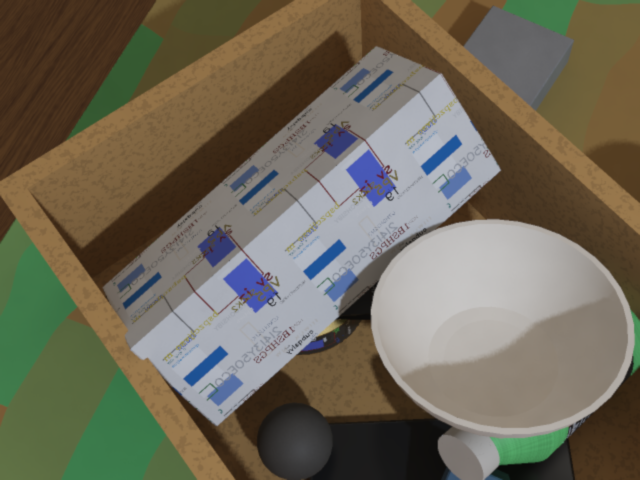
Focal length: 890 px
What is the distance between the camera and the ball at <294, 441>?
482 millimeters
What is the distance between the camera and the spot at <558, 471>?
506 millimeters
What is the distance between the camera and the bowl at <502, 328>?
474 millimeters
What is the distance between the camera and the box at <300, 231>?
445 millimeters
What is the distance between the camera and the spot at <239, 323>?
451 millimeters
What is the distance between the camera and the spot at <593, 419>?
527 millimeters
